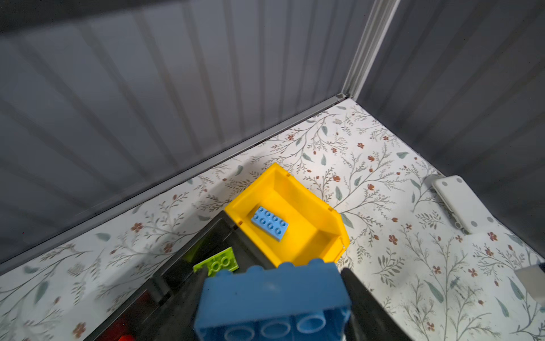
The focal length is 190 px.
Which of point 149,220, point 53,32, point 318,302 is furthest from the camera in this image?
point 149,220

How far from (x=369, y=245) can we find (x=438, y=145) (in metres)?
0.315

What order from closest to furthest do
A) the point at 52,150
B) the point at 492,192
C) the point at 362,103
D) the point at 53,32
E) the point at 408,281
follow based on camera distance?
the point at 53,32 < the point at 52,150 < the point at 408,281 < the point at 492,192 < the point at 362,103

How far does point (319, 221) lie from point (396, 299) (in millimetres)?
167

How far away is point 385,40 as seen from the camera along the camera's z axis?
465 mm

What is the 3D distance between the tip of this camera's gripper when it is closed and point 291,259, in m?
0.264

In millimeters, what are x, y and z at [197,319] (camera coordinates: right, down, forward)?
(-27, 51, 69)

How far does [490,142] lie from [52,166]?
2.545 ft

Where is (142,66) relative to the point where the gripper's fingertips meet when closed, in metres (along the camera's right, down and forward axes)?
(-0.177, -0.182, 0.166)

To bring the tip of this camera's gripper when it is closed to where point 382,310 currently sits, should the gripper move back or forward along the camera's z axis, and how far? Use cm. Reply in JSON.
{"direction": "back", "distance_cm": 2.7}

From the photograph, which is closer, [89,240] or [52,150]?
[52,150]

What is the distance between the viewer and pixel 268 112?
1.559 ft

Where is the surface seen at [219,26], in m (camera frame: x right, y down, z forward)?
(-0.077, -0.197, 0.281)

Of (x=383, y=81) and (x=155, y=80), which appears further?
(x=383, y=81)

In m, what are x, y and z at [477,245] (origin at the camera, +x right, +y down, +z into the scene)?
(0.391, 0.134, 0.362)

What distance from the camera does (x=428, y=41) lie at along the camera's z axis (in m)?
0.399

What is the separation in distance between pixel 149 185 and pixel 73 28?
0.281 meters

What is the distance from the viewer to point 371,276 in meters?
0.330

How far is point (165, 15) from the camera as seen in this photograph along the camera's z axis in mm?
238

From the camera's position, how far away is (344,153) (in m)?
0.461

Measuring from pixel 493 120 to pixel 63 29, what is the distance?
668mm

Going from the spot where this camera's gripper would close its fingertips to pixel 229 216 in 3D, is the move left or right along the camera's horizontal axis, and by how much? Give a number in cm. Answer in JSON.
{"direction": "left", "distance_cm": 6.7}

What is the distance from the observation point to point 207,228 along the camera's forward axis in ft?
0.947

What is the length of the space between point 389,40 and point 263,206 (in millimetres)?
474

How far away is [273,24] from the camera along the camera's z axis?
1.062 feet

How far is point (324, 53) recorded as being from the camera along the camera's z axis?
0.441 meters

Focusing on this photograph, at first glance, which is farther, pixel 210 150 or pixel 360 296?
pixel 210 150
